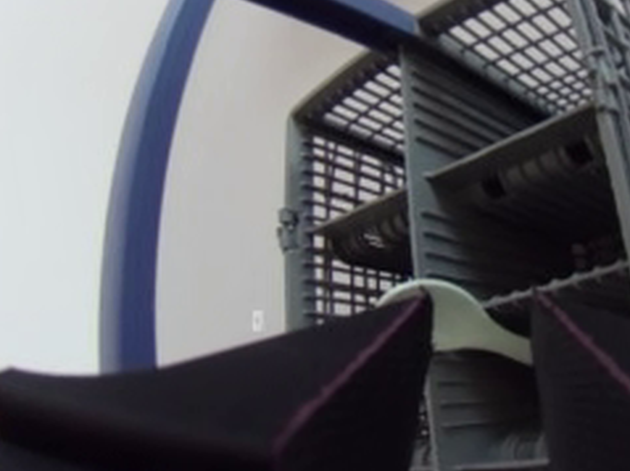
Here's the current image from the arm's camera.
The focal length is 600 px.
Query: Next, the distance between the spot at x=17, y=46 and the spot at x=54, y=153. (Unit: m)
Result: 0.140
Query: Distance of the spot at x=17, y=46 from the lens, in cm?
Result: 64.8
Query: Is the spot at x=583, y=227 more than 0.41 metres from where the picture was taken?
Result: no
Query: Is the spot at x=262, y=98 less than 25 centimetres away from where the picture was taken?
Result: no
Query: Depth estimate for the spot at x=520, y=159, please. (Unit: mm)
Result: 187
